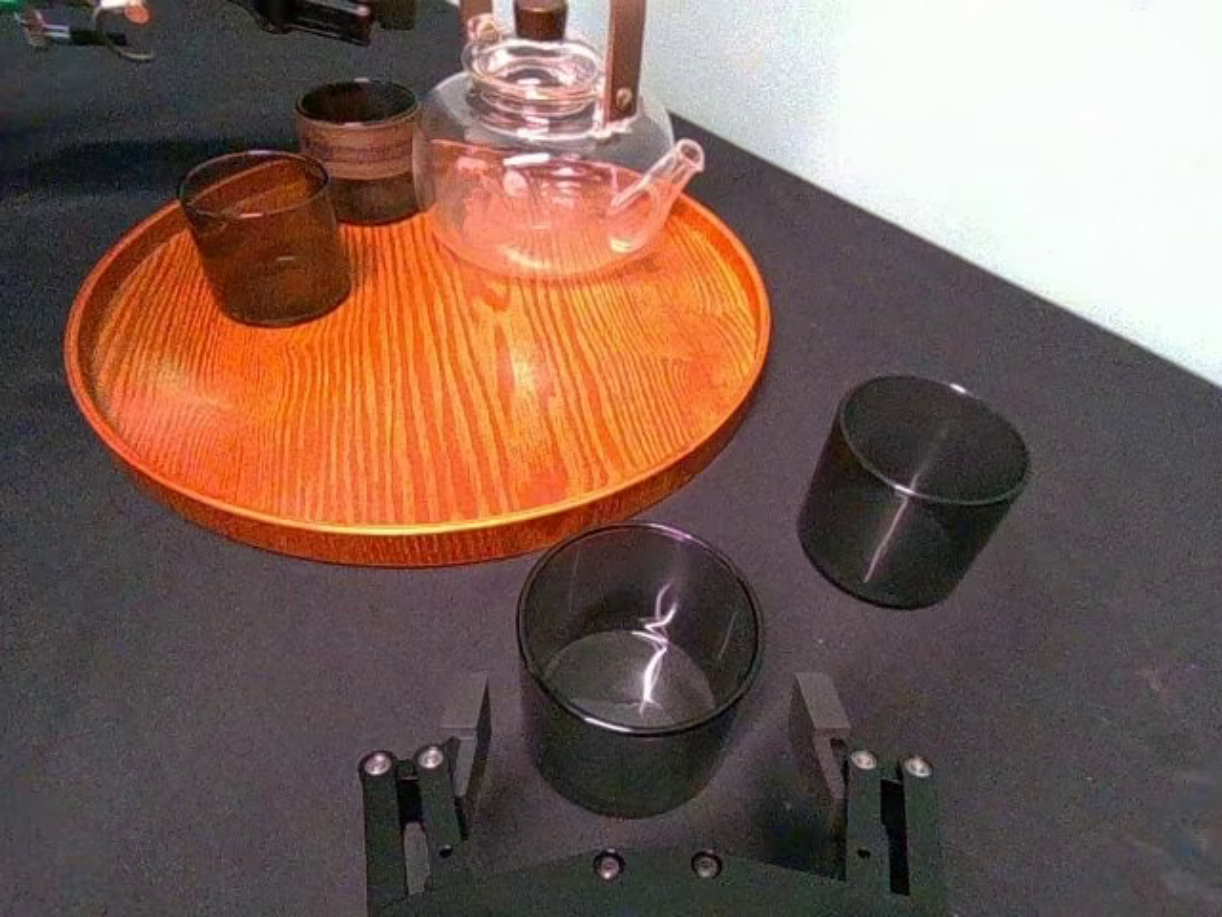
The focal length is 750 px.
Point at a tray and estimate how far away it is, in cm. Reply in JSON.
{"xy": [442, 411], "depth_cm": 32.6}
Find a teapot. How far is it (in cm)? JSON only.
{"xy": [543, 190], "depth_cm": 36.1}
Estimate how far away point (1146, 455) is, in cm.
33.6
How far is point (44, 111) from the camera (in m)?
0.526
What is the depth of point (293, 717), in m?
0.230
